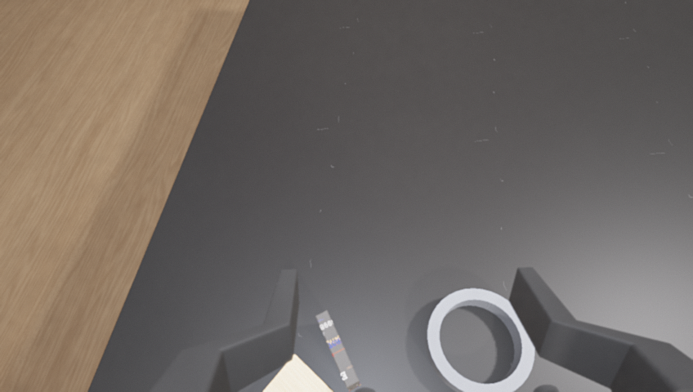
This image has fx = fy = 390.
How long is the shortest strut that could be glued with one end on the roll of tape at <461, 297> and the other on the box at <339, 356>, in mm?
71 millimetres.
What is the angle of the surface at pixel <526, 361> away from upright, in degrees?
90°.
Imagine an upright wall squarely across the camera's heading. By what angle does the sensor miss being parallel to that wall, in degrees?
60°.
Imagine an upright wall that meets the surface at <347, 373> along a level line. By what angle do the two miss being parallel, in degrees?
90°.
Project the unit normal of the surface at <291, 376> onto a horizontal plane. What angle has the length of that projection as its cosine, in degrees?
90°.
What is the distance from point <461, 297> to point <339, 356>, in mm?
134 millimetres.
